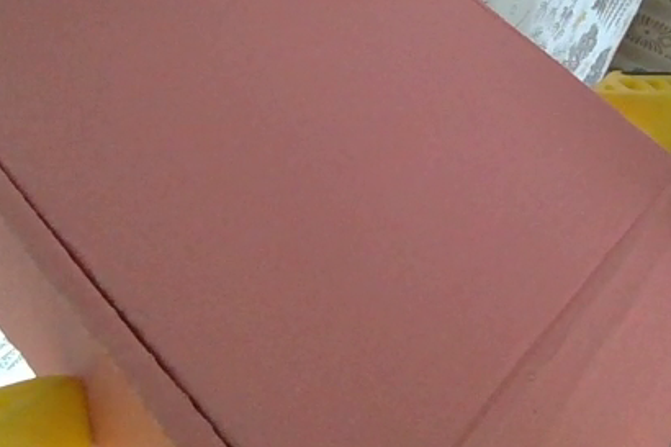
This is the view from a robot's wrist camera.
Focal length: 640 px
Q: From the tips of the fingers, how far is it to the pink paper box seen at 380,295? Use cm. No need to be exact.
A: The pink paper box seen at 380,295 is 2 cm away.
